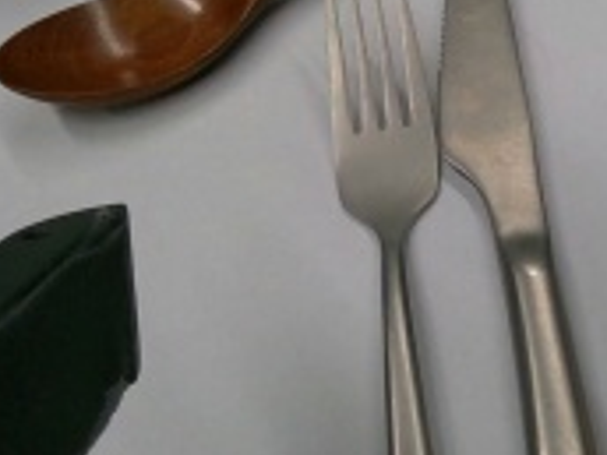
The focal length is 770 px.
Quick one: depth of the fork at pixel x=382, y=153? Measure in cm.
17.4 centimeters
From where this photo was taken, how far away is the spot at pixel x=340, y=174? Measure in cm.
17.4 centimeters
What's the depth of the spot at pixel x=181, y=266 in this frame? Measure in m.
0.172 meters
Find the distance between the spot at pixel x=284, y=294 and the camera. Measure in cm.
16.1 centimeters
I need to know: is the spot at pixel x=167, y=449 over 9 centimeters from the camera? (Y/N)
Y
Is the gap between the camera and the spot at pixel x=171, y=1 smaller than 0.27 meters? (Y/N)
Y
